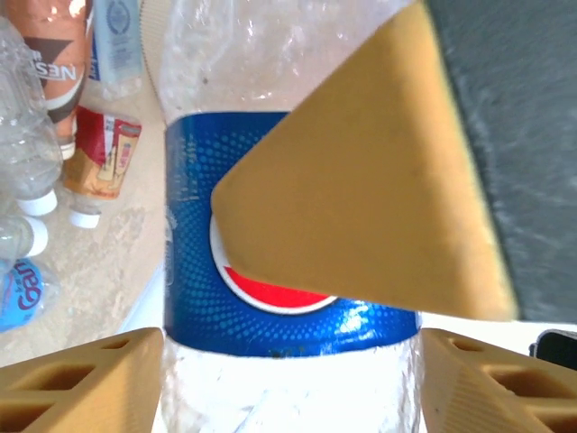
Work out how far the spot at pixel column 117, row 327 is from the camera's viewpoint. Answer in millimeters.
Depth: 621 mm.

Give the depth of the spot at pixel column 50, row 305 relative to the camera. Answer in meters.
Around 0.439 m.

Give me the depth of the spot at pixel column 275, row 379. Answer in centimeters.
Around 7.0 cm.

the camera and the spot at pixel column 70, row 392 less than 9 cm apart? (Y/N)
Y

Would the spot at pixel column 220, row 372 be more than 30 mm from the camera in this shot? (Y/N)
Y

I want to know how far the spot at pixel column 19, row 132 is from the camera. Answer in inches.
Close to 11.0 in.

